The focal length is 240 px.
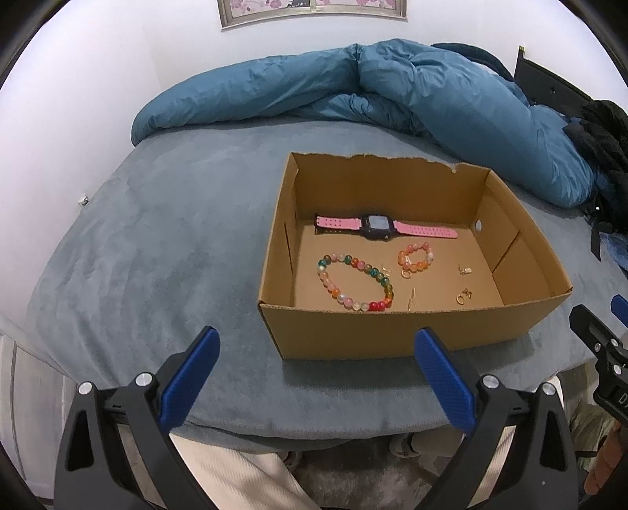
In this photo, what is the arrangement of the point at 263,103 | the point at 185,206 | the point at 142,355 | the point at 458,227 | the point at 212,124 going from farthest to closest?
the point at 212,124
the point at 263,103
the point at 185,206
the point at 458,227
the point at 142,355

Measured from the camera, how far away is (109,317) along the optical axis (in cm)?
24.5

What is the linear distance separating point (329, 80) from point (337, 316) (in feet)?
2.238

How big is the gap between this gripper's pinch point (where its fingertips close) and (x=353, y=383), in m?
0.120

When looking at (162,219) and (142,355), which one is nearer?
(142,355)

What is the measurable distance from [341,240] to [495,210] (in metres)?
0.231

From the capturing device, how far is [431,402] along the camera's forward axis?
0.634 feet

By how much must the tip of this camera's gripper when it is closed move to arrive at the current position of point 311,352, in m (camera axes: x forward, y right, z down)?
(0.078, -0.003, 0.044)

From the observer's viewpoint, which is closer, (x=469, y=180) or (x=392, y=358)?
(x=392, y=358)

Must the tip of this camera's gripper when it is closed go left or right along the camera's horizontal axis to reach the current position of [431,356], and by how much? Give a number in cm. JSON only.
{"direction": "right", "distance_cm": 5.1}

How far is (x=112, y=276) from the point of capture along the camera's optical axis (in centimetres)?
28.9

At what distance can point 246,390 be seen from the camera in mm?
209

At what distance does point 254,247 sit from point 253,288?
68 mm

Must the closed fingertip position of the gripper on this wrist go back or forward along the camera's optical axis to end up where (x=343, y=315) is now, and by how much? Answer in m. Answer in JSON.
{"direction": "forward", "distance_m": 0.026}

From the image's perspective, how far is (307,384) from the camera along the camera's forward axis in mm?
214

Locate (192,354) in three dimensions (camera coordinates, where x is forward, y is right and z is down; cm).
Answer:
(8.4, -4.9, 3.6)

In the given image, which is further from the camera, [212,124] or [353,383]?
[212,124]

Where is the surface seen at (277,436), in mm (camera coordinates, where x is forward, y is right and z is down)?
(190, -36, 165)

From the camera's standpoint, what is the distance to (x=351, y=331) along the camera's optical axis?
17.5 centimetres

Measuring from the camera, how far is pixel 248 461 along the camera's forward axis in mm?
207

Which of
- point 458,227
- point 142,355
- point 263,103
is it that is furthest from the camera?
point 263,103

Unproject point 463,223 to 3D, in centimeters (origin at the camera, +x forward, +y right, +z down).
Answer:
(34.4, 24.8, -6.9)

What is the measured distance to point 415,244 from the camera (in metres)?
0.316

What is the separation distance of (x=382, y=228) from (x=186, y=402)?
30.9cm

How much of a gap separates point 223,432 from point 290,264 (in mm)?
207

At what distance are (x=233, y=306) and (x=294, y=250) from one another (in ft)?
0.337

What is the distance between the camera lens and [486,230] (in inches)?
11.50
